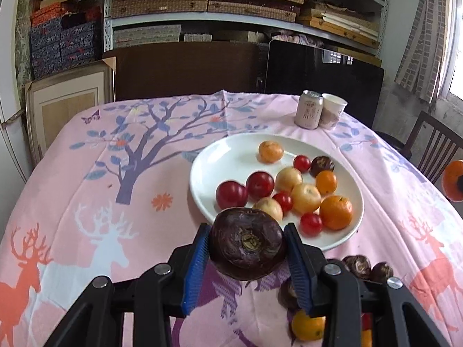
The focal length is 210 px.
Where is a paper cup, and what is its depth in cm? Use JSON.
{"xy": [333, 104], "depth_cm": 49.9}
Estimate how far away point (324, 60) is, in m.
1.137
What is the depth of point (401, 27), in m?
1.022
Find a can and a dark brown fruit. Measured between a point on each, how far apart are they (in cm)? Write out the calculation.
Can: at (310, 103), depth ≈ 49.2 cm
Dark brown fruit: at (246, 244), depth ≈ 10.3 cm
Gap in the image plane ≈ 26.7 cm
Depth gap = 49.2 - 10.3 = 38.9 cm
Straight-line distance = sqrt(gap in the image plane^2 + depth gap^2) = sqrt(26.7^2 + 38.9^2) = 47.2 cm
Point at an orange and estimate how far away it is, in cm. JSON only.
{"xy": [336, 210], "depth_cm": 25.0}
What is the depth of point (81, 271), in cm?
17.2
